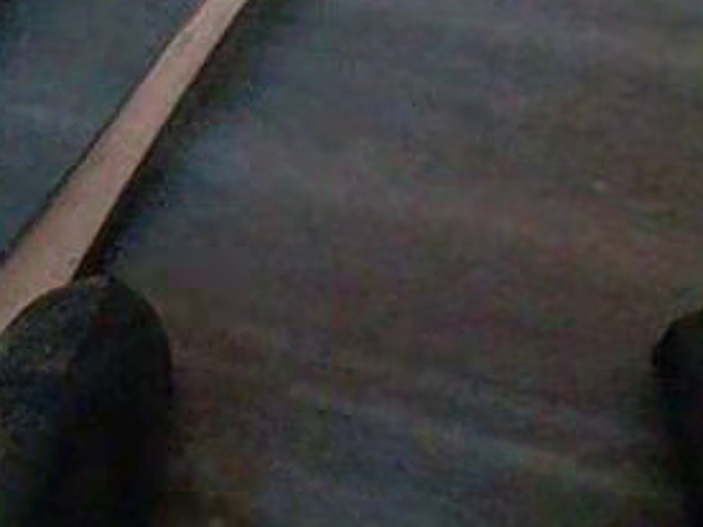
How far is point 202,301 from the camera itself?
107mm

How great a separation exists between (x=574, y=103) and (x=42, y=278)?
0.06 meters

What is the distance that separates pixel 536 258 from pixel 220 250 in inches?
1.31

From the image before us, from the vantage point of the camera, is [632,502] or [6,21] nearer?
[632,502]

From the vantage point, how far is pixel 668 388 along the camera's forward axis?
0.319ft

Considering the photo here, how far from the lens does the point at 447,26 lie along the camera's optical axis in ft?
0.41

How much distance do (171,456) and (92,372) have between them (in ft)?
0.07

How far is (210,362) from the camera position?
10.4 cm

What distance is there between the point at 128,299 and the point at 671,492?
2.06 inches

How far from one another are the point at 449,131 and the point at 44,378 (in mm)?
58

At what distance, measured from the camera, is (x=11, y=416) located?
0.235ft

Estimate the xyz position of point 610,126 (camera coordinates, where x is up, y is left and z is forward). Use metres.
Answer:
(0.015, -0.029, 0.117)

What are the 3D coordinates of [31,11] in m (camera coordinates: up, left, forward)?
(0.031, 0.040, 0.127)

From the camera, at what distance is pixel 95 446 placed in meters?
0.08

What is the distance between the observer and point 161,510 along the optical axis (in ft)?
0.31

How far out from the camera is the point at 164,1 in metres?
0.13

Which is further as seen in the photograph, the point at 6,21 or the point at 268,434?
the point at 6,21

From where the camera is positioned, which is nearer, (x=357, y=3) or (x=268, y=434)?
(x=268, y=434)

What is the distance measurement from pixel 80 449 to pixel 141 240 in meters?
0.04

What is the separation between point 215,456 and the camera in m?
0.10

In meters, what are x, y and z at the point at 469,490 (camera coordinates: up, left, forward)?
(-0.021, -0.011, 0.096)
